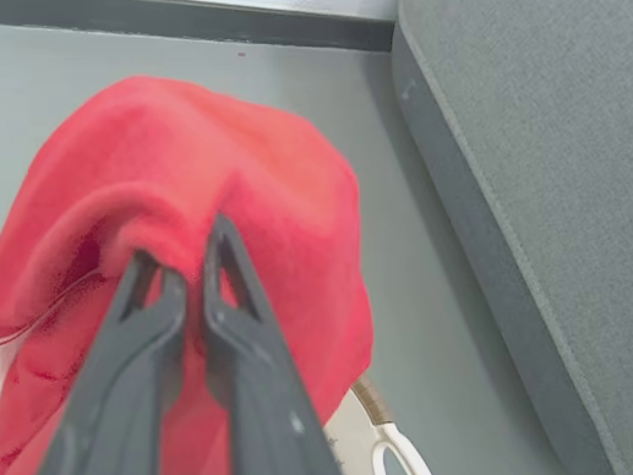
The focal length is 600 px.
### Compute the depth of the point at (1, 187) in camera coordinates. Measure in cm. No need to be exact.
That's 48 cm.

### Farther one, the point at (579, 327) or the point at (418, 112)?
The point at (418, 112) is further away.

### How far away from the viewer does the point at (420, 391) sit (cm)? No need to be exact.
The point at (420, 391) sits about 58 cm away.

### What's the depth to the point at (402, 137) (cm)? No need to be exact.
Approximately 74 cm.

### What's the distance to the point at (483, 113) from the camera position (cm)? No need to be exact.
The point at (483, 113) sits about 57 cm away.

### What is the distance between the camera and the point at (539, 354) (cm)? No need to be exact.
Approximately 54 cm.

